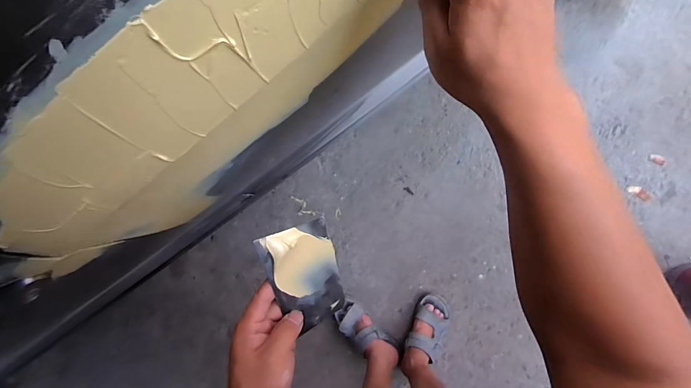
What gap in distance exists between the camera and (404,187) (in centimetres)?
108.9

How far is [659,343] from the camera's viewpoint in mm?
217

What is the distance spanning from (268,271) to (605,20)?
1181mm

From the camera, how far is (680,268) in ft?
3.020

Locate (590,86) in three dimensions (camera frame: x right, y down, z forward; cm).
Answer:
(68.8, -30.3, 100.1)

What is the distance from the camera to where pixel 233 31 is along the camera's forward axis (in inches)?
9.47

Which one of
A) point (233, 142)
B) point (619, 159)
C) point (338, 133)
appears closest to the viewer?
point (233, 142)

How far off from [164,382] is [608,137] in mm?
1724

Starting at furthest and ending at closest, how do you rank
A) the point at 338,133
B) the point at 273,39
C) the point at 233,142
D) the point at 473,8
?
the point at 338,133, the point at 233,142, the point at 273,39, the point at 473,8

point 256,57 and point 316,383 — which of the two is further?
point 316,383

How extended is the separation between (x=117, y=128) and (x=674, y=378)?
15.79 inches

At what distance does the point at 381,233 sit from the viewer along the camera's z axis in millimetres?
1124

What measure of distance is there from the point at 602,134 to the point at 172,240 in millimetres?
1137

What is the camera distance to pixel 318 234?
359 mm

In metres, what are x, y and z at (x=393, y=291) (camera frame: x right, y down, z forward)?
(0.148, 0.301, 1.102)

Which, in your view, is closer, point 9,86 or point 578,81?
point 9,86

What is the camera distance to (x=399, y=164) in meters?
1.102

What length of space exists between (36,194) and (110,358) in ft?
4.442

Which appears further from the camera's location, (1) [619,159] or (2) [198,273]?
(2) [198,273]

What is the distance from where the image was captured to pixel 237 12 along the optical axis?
0.763ft

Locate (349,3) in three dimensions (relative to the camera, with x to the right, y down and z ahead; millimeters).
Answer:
(3, -143, 267)

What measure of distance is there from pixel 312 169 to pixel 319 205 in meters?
0.119

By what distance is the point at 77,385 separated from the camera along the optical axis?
4.447 ft
